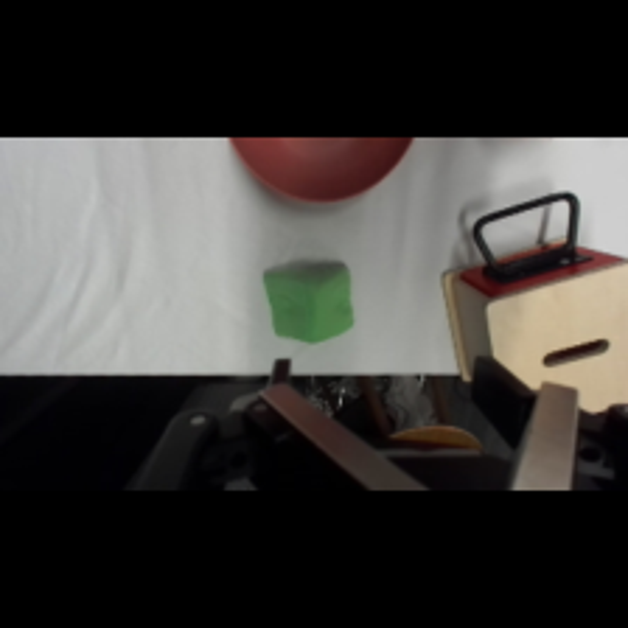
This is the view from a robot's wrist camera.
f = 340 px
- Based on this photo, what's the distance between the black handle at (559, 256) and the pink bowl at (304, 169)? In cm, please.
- ~26.7 centimeters
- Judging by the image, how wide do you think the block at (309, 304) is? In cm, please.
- Just about 8.9 centimeters.
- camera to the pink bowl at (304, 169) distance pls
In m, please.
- About 0.339 meters.
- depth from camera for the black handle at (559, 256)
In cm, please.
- 33.5 centimeters from the camera.
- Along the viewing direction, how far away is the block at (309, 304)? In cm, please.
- The camera is 37.0 centimeters from the block at (309, 304).
